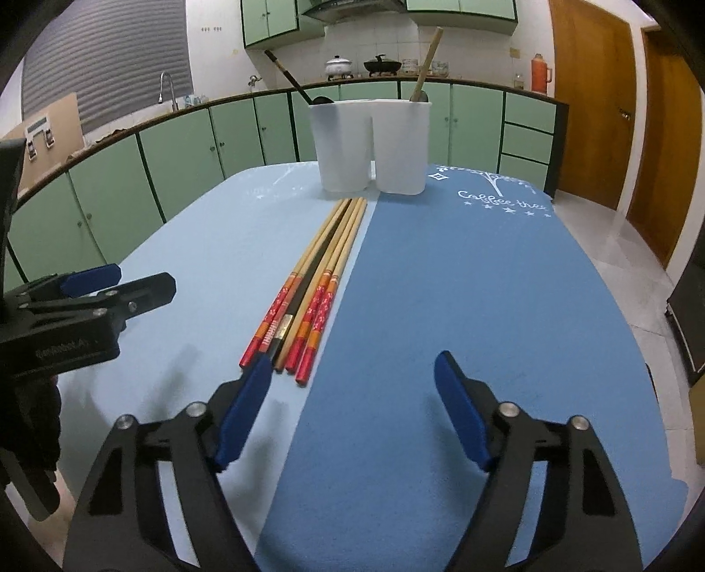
### Is the spot at 431,237 nearer the camera than the spot at 191,384, or is it the reverse?
It looks like the spot at 191,384 is nearer.

### What's the distance to the spot at 193,107 from the camera position? (Unit: mm) No need to be exact.
Looks like 1092 mm.

### Which has the larger distance to the camera, the spot at 200,83 or the spot at 235,333?
The spot at 200,83 is further away.

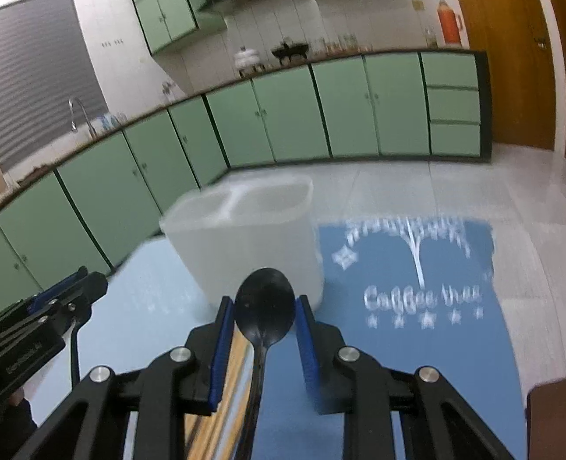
### Is the spot at 282,107 nearer the camera than the spot at 475,201, or is it the reverse?
It looks like the spot at 475,201 is nearer.

### What's the distance to the spot at 434,106 from the camera position? (Unit: mm) No need to be exact.
Looks like 1376 mm.

### Which has the larger distance to the camera, the spot at 238,61 or the spot at 428,356?
The spot at 238,61 is further away.

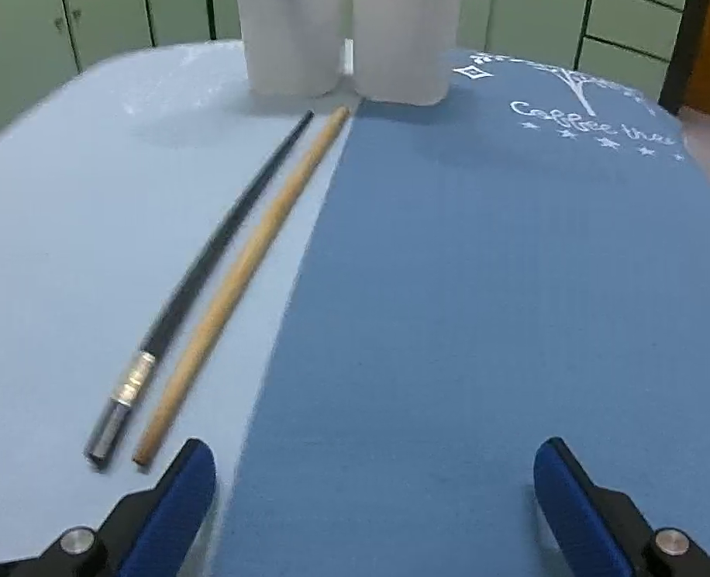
### Is the spot at 455,419 nearer the camera than the spot at 246,292, or is it the reverse?
It looks like the spot at 455,419 is nearer.

### What's the distance to the spot at 622,54 from the camera position? (Unit: mm) No need to be exact.
Looks like 1475 mm.

### Which has the larger distance to the camera, the spot at 391,126 or the spot at 691,461?
The spot at 391,126 is further away.

